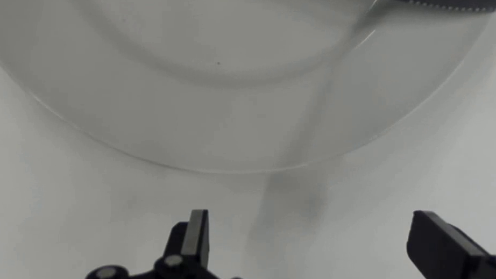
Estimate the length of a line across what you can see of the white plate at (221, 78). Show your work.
Real span ≈ 19.7 cm
Edge pixels: (14, 78), (446, 78)
Span in pixels = 446 - 14 = 432 px
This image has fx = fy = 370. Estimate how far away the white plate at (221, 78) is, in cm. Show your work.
Depth = focal length · real span / span in pixels = 370 · 19.7 / 432 = 16.9 cm
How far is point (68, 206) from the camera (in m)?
0.185
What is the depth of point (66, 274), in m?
0.187
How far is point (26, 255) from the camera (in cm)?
18.5
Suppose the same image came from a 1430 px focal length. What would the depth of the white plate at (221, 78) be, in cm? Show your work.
Depth = focal length · real span / span in pixels = 1430 · 19.7 / 432 = 65.2 cm
